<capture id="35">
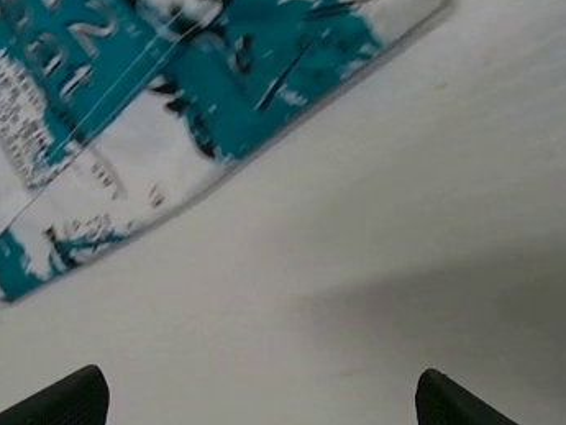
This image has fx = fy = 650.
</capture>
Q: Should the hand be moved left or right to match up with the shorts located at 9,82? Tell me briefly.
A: I'd say left.
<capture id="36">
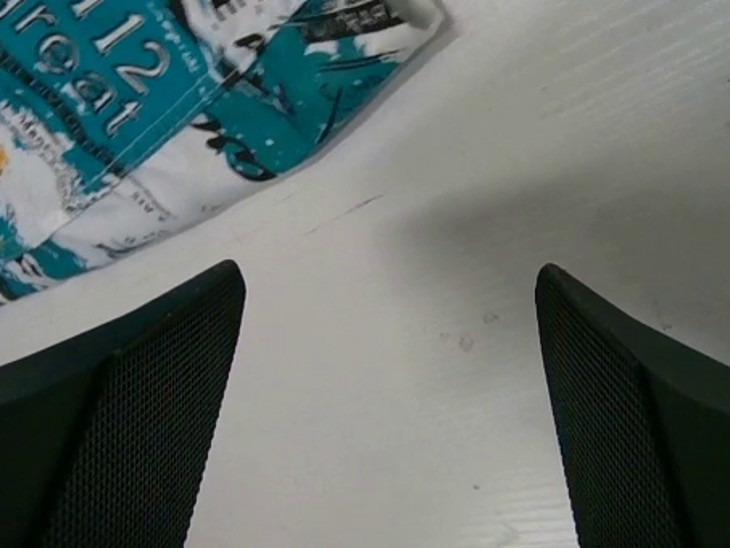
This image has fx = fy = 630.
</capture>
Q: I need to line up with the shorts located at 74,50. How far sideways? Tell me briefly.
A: From here, 10.2 cm left.
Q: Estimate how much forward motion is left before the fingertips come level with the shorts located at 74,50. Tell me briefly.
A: Approximately 8.1 cm.
